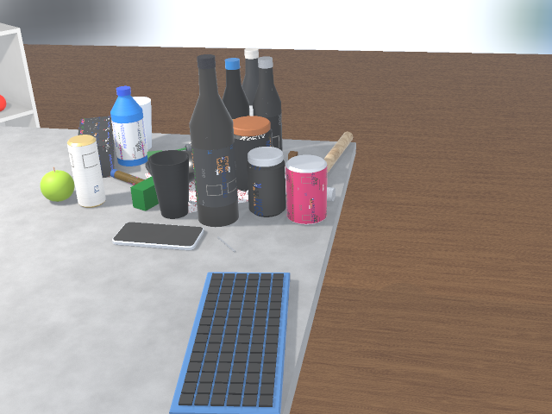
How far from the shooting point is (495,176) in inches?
131.04

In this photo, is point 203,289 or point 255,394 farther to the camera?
point 203,289

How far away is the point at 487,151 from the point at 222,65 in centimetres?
251.7

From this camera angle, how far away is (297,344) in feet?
2.939

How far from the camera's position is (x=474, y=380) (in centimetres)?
202.0

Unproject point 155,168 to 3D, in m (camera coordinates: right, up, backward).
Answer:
(-0.214, 0.068, -1.179)

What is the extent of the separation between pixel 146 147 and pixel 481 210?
6.450 feet

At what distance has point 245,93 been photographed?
1.437 metres

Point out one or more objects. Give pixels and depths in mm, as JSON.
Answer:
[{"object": "bottle", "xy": [213, 152], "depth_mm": 1132}]

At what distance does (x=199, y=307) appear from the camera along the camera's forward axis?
3.133ft

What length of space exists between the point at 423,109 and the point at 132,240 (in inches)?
134.04

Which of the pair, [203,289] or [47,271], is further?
[47,271]

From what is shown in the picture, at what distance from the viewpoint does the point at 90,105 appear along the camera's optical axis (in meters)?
4.553

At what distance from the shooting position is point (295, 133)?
3.957 m

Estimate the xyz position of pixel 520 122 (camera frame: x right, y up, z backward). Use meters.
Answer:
(1.481, 0.515, -4.011)

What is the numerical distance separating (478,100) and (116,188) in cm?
353.3

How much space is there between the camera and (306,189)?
1.157 meters

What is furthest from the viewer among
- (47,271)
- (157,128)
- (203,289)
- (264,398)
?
(157,128)
